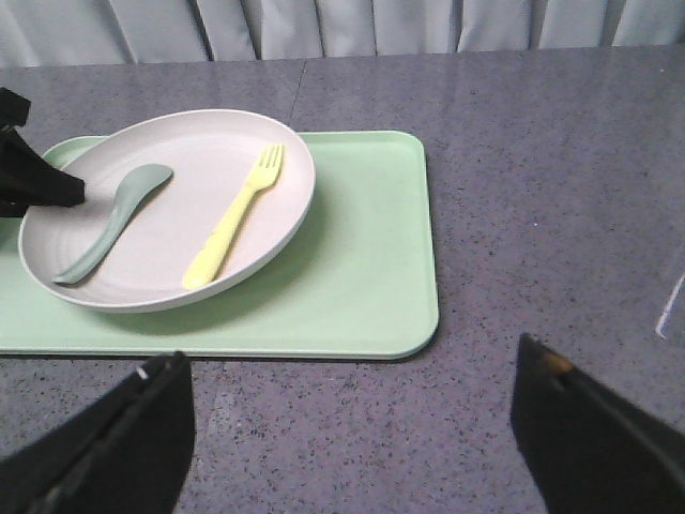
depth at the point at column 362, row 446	0.304 metres
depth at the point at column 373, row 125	0.561 metres
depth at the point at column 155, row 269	0.412 metres
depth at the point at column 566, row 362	0.102 metres
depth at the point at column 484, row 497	0.279 metres
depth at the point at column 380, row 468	0.294 metres
